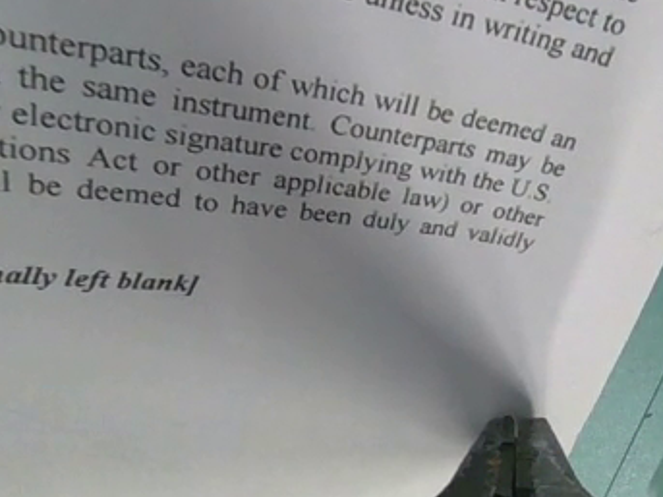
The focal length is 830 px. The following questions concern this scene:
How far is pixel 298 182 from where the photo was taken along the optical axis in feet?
0.376

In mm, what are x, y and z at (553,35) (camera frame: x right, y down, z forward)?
(29, -28, 107)

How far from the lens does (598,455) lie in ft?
0.501

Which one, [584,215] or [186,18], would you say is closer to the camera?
[186,18]

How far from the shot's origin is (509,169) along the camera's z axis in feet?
0.382

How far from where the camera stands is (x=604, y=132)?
115 millimetres

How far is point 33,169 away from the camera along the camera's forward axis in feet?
0.356

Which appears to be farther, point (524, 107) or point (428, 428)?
point (428, 428)

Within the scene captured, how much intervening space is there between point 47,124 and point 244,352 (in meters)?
0.041

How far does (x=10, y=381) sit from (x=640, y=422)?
0.346ft

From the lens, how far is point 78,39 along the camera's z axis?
102mm

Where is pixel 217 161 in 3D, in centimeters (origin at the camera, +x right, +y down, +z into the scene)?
(-1.3, -1.1, 11.1)

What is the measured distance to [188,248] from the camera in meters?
0.117

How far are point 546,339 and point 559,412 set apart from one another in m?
0.018

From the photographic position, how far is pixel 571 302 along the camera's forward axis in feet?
0.428

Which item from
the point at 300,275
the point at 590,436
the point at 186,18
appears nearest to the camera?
the point at 186,18

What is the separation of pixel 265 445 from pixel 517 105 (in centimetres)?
6.7

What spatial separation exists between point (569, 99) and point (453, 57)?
18 millimetres

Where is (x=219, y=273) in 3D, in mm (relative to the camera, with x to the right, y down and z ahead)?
(-14, 4, 119)

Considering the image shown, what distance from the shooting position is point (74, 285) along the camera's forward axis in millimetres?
117

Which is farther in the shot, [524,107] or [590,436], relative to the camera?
[590,436]

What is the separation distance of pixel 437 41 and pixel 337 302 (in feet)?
0.133

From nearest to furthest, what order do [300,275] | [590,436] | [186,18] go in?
[186,18]
[300,275]
[590,436]
